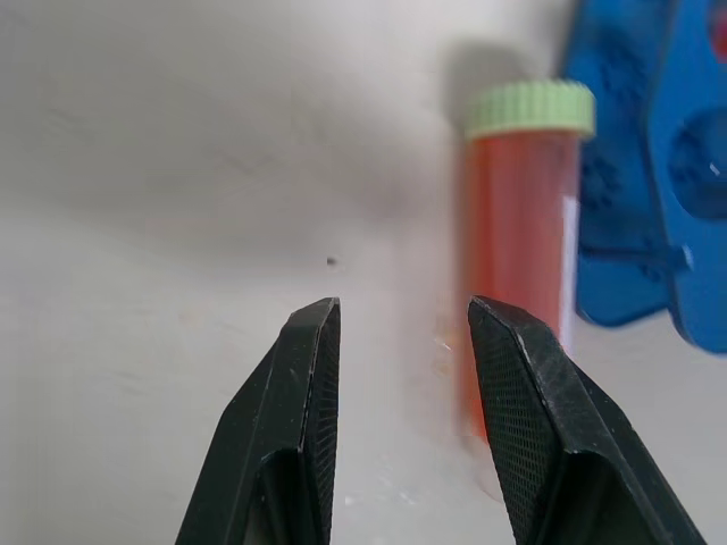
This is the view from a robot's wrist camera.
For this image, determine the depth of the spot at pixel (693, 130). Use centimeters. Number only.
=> 11.0
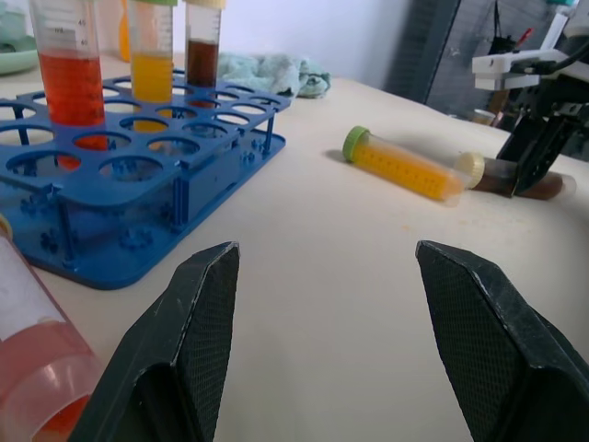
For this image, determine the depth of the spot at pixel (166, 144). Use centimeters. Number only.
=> 20.5
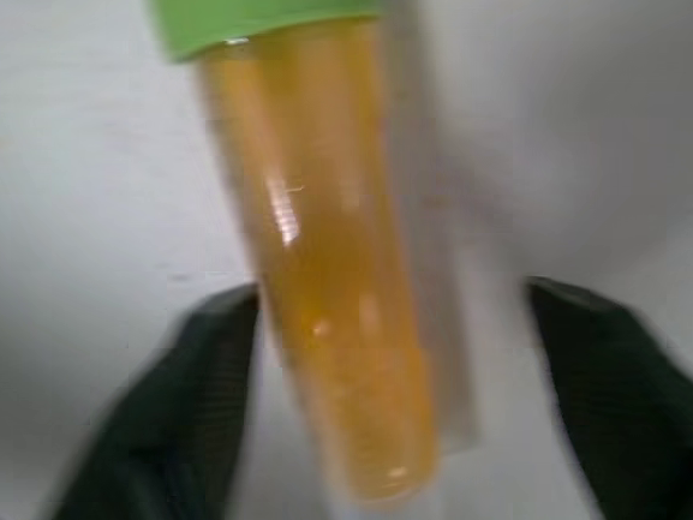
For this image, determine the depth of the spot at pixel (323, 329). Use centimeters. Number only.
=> 9.0
